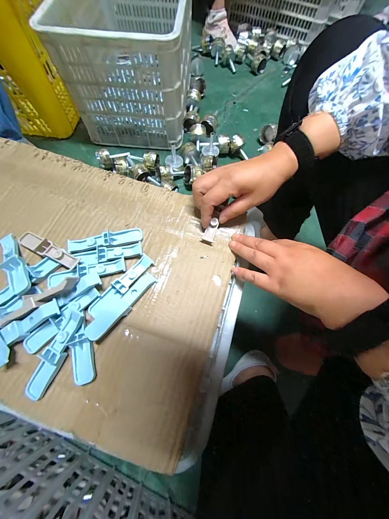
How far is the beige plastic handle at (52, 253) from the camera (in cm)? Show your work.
Edges: (21, 236), (76, 265)
Real span ~ 8.4 cm
Span in pixels = sqrt((76 - 21)**2 + (265 - 236)**2) = 62 px
Focal length ~ 190 px
Depth = focal length * real span / span in pixels = 190 * 8.4 / 62 = 25.7 cm
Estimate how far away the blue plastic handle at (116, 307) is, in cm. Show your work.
Edges: (85, 335), (150, 273)
Real span ~ 11.0 cm
Span in pixels = sqrt((150 - 85)**2 + (335 - 273)**2) = 90 px
Depth = focal length * real span / span in pixels = 190 * 11.0 / 90 = 23.2 cm
